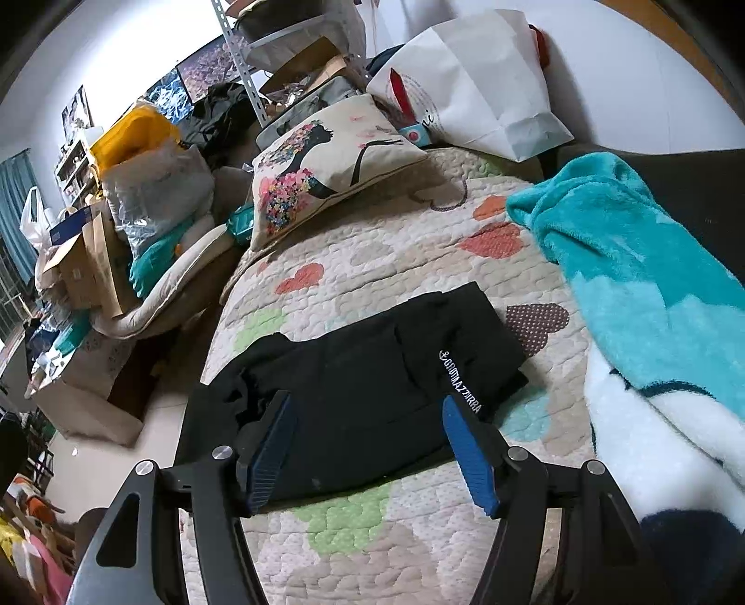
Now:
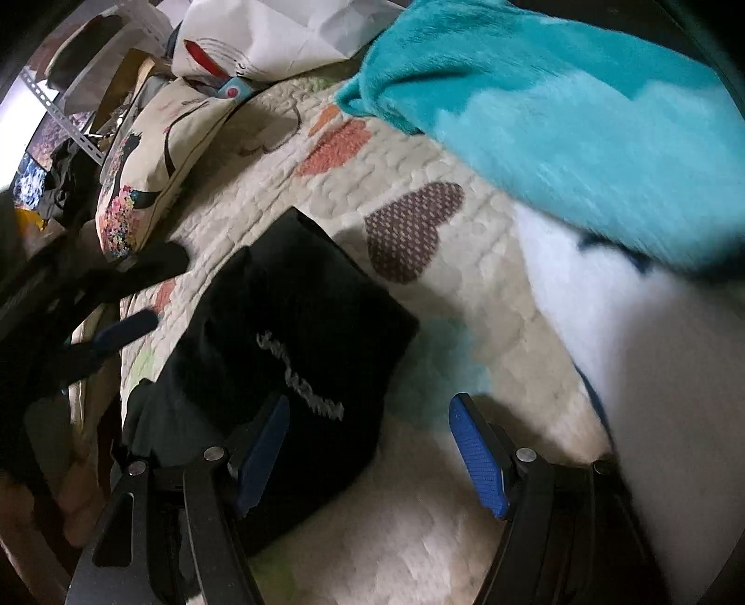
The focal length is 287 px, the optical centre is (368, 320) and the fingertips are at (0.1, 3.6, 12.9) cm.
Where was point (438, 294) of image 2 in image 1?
[537, 371]
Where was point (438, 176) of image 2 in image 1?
[558, 301]
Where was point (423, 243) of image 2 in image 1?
[538, 339]
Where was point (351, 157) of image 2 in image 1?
[506, 257]
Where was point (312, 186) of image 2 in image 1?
[472, 263]
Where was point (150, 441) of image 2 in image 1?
[280, 383]
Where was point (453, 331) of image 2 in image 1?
[539, 393]
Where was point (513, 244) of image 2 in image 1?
[584, 359]
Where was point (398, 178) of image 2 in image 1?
[534, 290]
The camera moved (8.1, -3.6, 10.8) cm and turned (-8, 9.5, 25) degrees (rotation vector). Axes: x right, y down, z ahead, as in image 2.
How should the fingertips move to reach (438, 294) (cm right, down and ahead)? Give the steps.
Same point in image 1: (537, 371)
Lens distortion: too large to triangulate
Estimated depth ~ 15.3 cm
Right of the camera = (x - centre x) * depth / focal length = (438 - 368) * 15.3 / 287 = 3.7 cm
Down from the camera = (y - centre y) * depth / focal length = (294 - 320) * 15.3 / 287 = -1.4 cm
From the fingertips = (right, down, depth) - fingertips = (3.7, -1.4, 15.3) - (0.1, 3.6, 12.9) = (3.6, -5.0, 2.4) cm
If I closed now, would that point be between the fingertips? no
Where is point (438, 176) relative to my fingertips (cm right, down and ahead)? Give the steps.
Same point in image 1: (558, 301)
Lens distortion: too large to triangulate
Estimated depth ~ 18.5 cm
Right of the camera ~ 5.1 cm
Down from the camera ~ -10.5 cm
From the fingertips = (right, down, depth) - fingertips = (5.1, -10.5, 18.5) - (0.1, 3.6, 12.9) = (5.0, -14.1, 5.6) cm
If I closed now, would that point be between the fingertips? no
